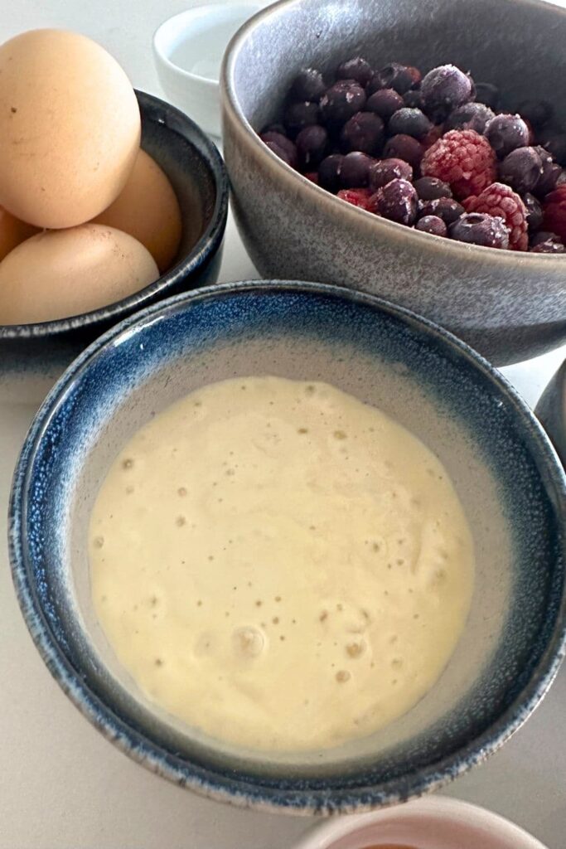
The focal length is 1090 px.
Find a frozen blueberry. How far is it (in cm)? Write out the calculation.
Position in the image: (481, 230)
Edge pixels: (450, 225), (508, 235)
Size in pixels = √((508 - 450)² + (235 - 225)²) = 59 px
True size ≈ 1.6 cm
Distance = focal length × true size / size in pixels = 1090 × 1.6 / 59 = 29.6 cm
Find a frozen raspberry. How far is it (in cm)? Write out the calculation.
Position in the image: (461, 162)
Edge pixels: (425, 152), (495, 172)
Size in pixels = √((495 - 425)² + (172 - 152)²) = 73 px
True size ≈ 2.1 cm
Distance = focal length × true size / size in pixels = 1090 × 2.1 / 73 = 31.4 cm
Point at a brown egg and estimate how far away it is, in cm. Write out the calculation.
Position in the image: (147, 211)
Edge pixels: (137, 153), (165, 270)
Size in pixels = √((165 - 137)² + (270 - 153)²) = 120 px
True size ≈ 3.8 cm
Distance = focal length × true size / size in pixels = 1090 × 3.8 / 120 = 34.5 cm
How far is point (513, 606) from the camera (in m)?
0.26
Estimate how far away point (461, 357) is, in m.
0.29
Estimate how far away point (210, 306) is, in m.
0.30
